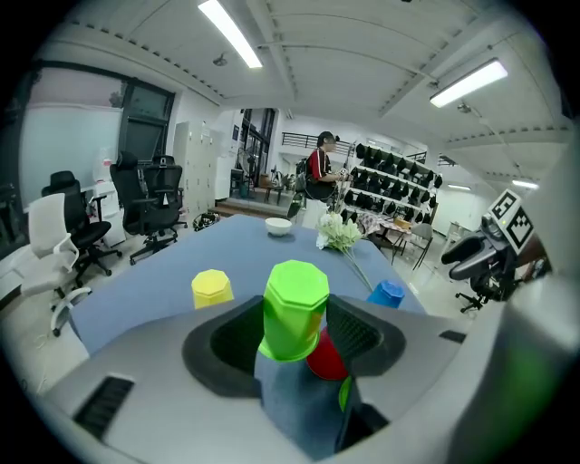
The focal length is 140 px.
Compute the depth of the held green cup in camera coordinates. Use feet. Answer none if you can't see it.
0.3 feet
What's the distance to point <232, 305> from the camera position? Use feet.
0.2 feet
